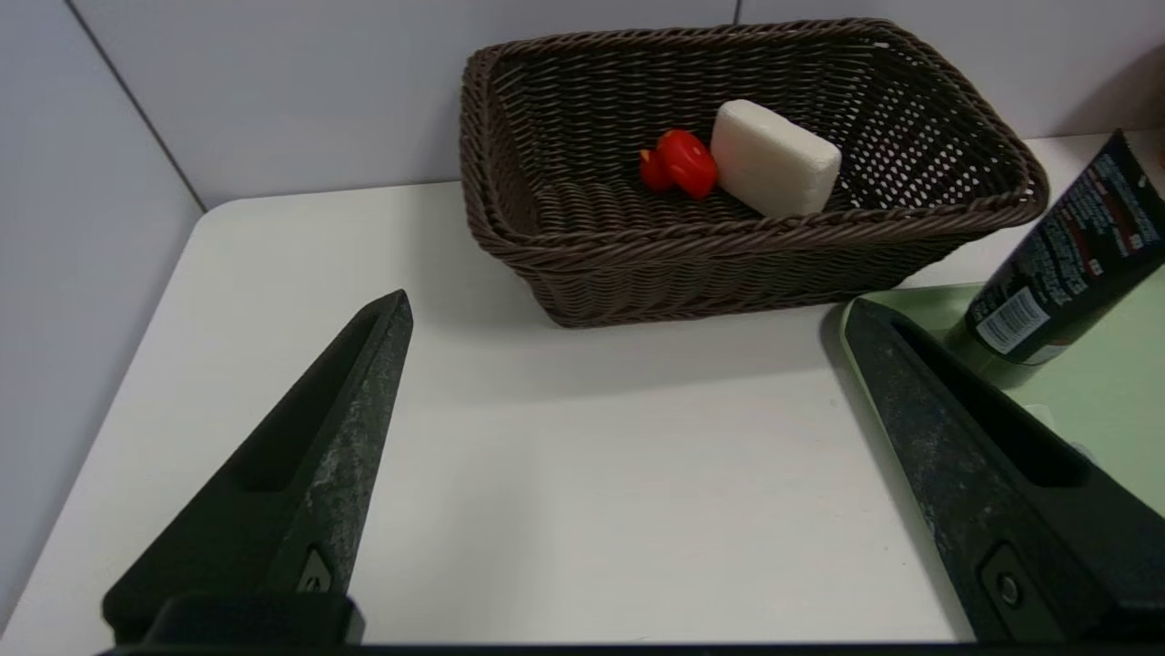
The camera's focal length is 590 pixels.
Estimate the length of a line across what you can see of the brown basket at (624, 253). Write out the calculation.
Actual size ≈ 29.7 cm
Opposite edges: (464, 189), (1023, 144)
Size in pixels = √((1023 - 464)² + (189 - 144)²) = 561 px
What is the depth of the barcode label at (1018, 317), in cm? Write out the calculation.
Actual size ≈ 3.1 cm
Opposite edges: (988, 342), (1036, 303)
Size in pixels = √((1036 - 988)² + (342 - 303)²) = 62 px
Depth = focal length · actual size / size in pixels = 590 · 3.1 / 62 = 29.5 cm
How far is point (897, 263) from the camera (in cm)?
32.4
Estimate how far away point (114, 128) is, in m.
0.371
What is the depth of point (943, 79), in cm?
35.1
